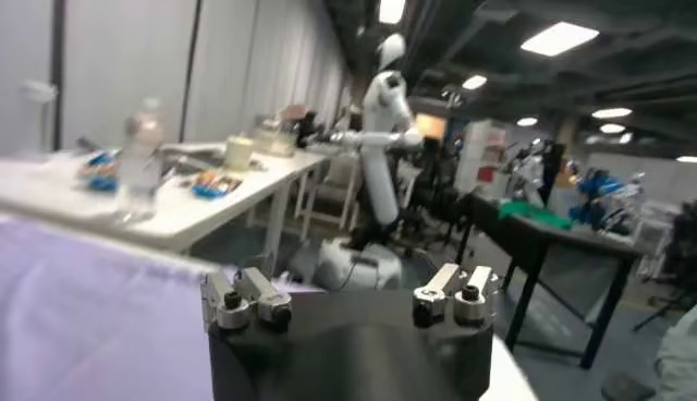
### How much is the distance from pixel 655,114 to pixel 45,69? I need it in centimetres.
about 599.2 centimetres

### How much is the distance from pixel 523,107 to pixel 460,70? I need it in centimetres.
about 102.1 centimetres

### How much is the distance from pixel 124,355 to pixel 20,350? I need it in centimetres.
about 7.2 centimetres

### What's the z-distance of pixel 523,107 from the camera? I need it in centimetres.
about 495.2 centimetres

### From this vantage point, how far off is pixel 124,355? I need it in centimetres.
about 29.5 centimetres

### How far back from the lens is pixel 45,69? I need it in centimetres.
about 113.2 centimetres

